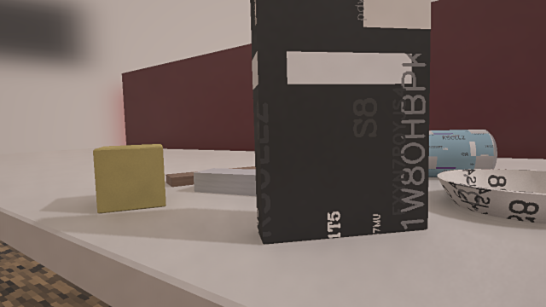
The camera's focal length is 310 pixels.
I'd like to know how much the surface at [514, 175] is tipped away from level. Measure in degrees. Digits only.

64

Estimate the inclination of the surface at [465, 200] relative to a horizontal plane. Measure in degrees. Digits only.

56

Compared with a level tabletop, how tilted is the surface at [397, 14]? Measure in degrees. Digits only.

90

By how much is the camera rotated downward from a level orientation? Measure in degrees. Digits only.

5

